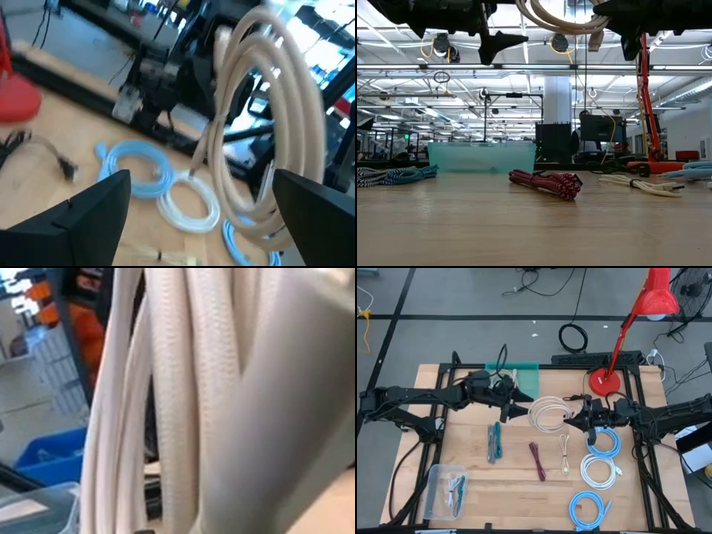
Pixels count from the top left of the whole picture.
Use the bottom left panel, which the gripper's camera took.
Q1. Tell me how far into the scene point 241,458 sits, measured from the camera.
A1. I'd say 2.4in.

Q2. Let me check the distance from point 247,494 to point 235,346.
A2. roughly 1.1in

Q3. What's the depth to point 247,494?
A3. 2.4in, roughly.

